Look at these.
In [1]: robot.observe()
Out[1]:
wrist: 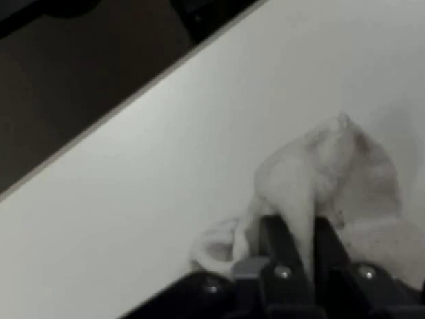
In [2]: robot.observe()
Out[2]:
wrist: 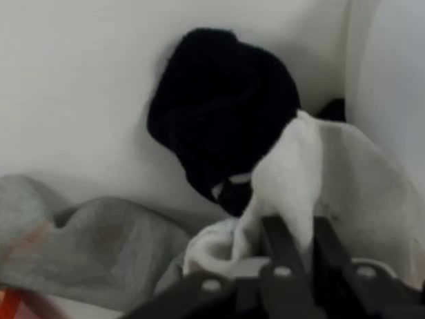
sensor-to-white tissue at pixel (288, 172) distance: 160 millimetres
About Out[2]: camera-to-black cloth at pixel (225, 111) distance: 221 millimetres
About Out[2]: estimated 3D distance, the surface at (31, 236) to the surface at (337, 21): 175 millimetres
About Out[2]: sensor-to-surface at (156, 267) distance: 244 millimetres
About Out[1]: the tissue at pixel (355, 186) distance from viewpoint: 170 millimetres
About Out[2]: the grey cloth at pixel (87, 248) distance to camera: 237 millimetres
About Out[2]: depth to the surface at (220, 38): 224 millimetres
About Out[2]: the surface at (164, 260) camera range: 248 millimetres
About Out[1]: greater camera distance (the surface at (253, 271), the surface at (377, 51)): the surface at (377, 51)
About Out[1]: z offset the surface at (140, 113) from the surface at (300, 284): 75 millimetres
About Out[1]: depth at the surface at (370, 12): 202 millimetres
